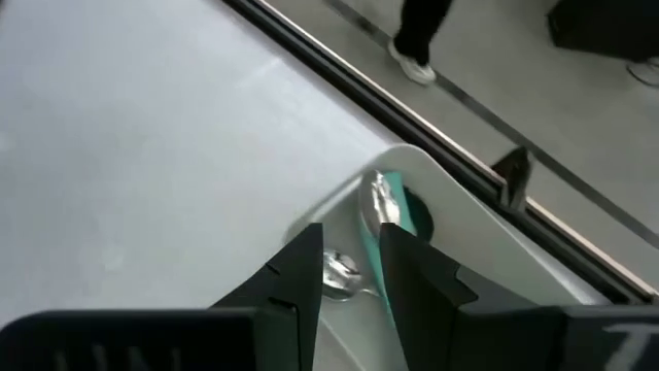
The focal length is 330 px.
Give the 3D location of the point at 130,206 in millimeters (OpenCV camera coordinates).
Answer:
(-173, 19, 289)

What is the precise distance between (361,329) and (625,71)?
2468 millimetres

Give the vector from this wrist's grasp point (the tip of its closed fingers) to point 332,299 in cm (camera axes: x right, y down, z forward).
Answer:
(-0.8, 7.6, 16.8)

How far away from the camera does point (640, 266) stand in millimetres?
1369

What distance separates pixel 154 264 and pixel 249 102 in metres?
0.185

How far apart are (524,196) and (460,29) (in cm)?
181.9

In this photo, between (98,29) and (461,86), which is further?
(461,86)

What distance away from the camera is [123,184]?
11.67 inches

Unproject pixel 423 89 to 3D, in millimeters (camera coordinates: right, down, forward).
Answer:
(449, -455, 1597)

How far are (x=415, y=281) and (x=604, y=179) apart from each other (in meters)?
1.933

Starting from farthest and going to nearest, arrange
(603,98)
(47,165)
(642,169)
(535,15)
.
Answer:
(535,15), (603,98), (642,169), (47,165)

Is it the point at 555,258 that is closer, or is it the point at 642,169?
the point at 555,258

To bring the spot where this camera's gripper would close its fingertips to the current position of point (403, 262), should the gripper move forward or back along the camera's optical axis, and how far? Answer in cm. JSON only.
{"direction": "back", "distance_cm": 2.5}

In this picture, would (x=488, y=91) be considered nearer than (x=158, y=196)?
No

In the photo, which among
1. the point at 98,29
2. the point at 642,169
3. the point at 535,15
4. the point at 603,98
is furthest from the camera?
the point at 535,15

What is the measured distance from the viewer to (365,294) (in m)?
0.286

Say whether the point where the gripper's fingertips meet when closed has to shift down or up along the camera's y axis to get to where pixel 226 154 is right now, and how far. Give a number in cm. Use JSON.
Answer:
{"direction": "up", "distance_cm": 4.8}

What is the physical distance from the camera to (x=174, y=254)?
27.8 cm

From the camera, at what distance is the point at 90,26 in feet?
1.215

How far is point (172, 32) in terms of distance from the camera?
386mm

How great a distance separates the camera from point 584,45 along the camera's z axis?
1891 mm

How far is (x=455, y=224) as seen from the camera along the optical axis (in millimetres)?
278

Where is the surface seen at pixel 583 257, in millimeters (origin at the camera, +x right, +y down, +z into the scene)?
(250, 71, 328)

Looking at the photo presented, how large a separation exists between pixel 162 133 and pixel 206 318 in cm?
33.4

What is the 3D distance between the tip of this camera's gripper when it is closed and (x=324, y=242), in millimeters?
190

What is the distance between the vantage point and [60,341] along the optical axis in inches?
1.39

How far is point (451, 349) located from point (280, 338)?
0.034 m
